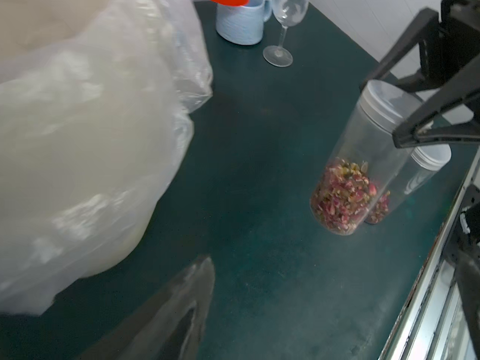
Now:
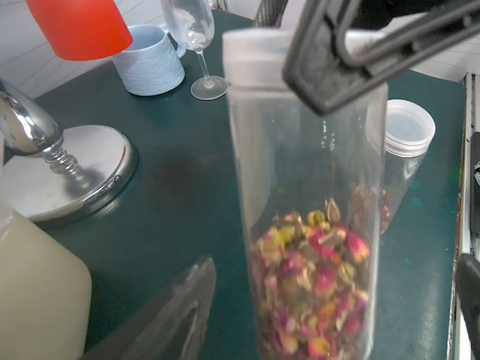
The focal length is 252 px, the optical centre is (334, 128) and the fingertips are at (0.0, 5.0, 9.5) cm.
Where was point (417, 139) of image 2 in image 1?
[435, 158]
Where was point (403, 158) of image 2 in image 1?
[419, 167]
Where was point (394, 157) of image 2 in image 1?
[412, 166]
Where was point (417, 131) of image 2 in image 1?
[437, 153]
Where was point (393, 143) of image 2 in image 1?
[418, 153]
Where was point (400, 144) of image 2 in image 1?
[423, 155]
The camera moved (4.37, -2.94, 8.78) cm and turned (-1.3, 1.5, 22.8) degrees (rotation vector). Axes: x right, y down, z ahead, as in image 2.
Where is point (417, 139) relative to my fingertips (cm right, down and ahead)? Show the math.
In image 1: (435, 158)
Lens distortion: small
With the camera's turn undone = (435, 158) rotated by (1.3, -1.5, -22.8) degrees = (430, 112)
Parallax in y = 112 − 139 = -27 px
Pixels from centre = 112 − 128 = -16 px
Depth = (focal length × move down − pixels from centre × move ahead) ÷ parallax = (252 × (-2.94) − (-16) × 8.78) ÷ (-27) = (-740.88 − (-140.48)) ÷ (-27) = -600.4 ÷ (-27) = 22.2 cm
Right of the camera = (x − centre x) × depth ÷ focal length = (417 − 334) × 22.2 ÷ 252 = 7.3 cm
Down from the camera = (y − centre y) × depth ÷ focal length = (139 − 128) × 22.2 ÷ 252 = 1.0 cm
From the fingertips = (right, down, depth) − fingertips = (7.3, 1.0, 22.2) − (0.0, 5.0, 9.5) = (7.3, -4.0, 12.7) cm
Between the fingers? no
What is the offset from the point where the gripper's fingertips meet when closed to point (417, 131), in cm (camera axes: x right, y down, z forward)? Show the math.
In image 1: (437, 153)
Lens distortion: small, but non-square pixels can throw off triangulation
Estimated depth ≈ 22.4 cm
Right of the camera = (x − centre x) × depth ÷ focal length = (417 − 334) × 22.4 ÷ 252 = 7.4 cm
Down from the camera = (y − centre y) × depth ÷ focal length = (131 − 128) × 22.4 ÷ 252 = 0.3 cm
From the fingertips = (right, down, depth) − fingertips = (7.4, 0.3, 22.4) − (0.0, 5.0, 9.5) = (7.4, -4.7, 12.9) cm
Between the fingers? no
